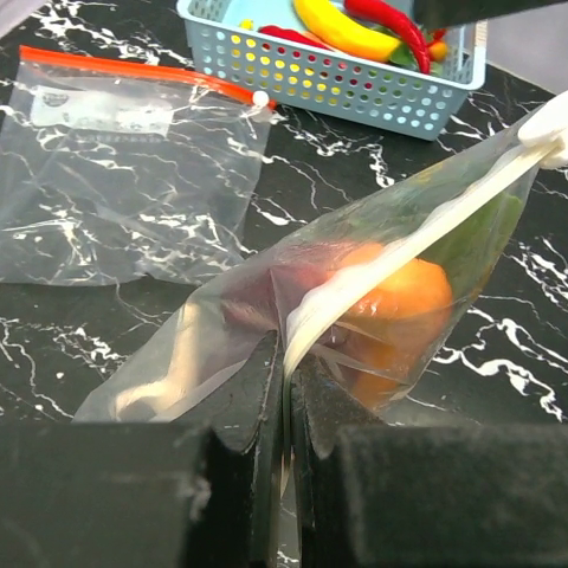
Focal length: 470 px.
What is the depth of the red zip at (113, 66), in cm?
48.0
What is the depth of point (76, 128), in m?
0.451
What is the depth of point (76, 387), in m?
0.353
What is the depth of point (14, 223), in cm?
40.3
